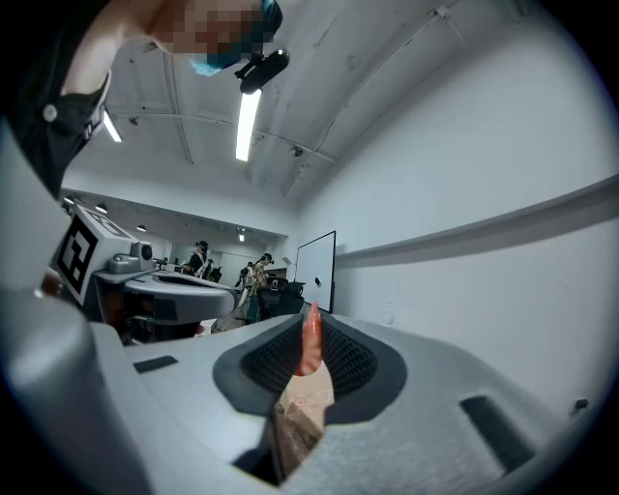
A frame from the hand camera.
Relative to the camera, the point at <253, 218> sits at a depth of 342.4 centimeters.
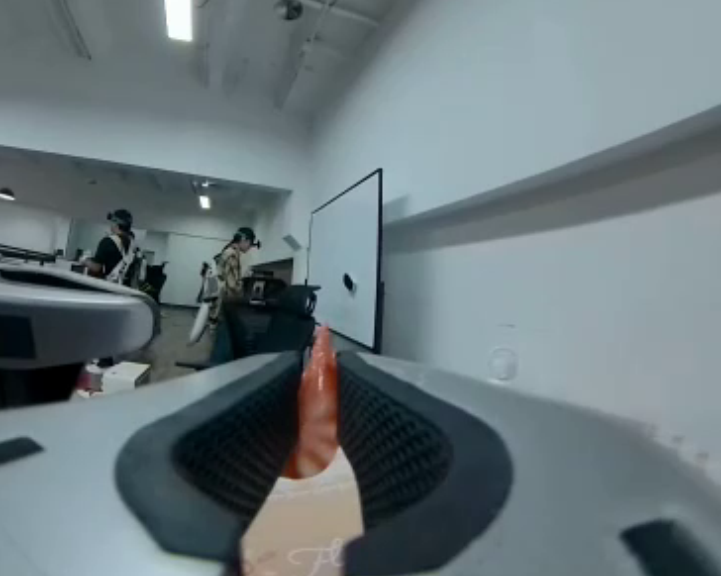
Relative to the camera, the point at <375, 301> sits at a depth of 147.9 centimeters.
